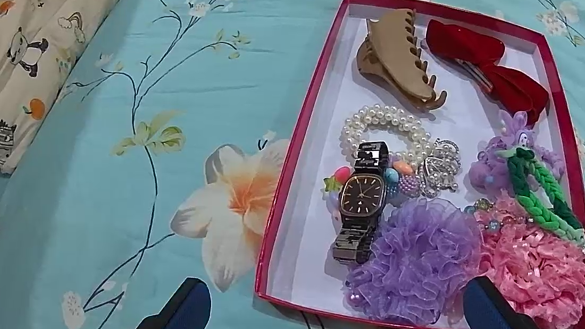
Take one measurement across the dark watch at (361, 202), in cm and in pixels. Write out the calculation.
Physical size ≈ 8.4 cm
Endpoints: (341, 262), (383, 142)
Size in pixels = sqrt((383 - 341)^2 + (262 - 142)^2) = 127 px
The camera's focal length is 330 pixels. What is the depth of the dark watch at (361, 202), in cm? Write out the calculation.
Depth = focal length * physical size / size in pixels = 330 * 8.4 / 127 = 21.8 cm
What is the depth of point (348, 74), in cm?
28.6
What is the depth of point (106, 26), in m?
0.34
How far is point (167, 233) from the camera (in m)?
0.22
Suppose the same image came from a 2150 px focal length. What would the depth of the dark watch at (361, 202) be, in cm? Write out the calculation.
Depth = focal length * physical size / size in pixels = 2150 * 8.4 / 127 = 142.2 cm
